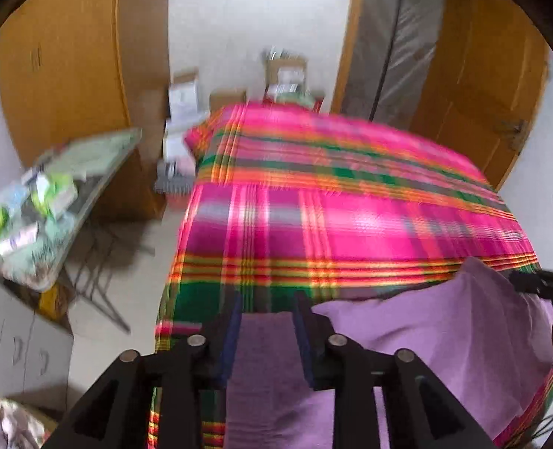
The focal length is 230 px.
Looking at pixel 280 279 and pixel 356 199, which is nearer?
pixel 280 279

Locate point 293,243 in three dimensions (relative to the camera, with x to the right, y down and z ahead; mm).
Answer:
(17, 19, 220)

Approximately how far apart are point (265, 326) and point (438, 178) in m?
0.443

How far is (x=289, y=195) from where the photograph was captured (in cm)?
26.7

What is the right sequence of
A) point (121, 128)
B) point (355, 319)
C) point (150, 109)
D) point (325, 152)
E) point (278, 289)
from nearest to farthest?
point (355, 319) → point (278, 289) → point (325, 152) → point (121, 128) → point (150, 109)

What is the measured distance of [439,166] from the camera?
41.6 centimetres

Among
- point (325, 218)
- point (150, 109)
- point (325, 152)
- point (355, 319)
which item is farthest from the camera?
point (150, 109)

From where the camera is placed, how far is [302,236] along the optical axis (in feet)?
0.746

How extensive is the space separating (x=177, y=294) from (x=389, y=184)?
1.052 ft

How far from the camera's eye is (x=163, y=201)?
1.112 m

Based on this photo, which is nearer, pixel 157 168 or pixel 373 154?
pixel 373 154

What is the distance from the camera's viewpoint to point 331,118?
0.477 m

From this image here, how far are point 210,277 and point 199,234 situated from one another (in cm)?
4.9

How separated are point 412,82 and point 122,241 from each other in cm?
222.8

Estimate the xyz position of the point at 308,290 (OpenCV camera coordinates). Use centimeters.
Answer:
(2.7, 5.7, 18.8)

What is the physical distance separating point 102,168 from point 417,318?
2.386 ft

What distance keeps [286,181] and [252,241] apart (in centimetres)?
10.3

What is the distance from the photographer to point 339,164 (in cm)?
33.3

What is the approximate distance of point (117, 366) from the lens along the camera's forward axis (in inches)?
2.08

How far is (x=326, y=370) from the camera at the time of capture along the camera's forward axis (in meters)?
0.063

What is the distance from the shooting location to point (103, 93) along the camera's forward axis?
54.2 cm

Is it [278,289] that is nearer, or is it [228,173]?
[278,289]

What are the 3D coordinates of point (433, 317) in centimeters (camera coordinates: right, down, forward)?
(14.2, 8.0, 15.6)
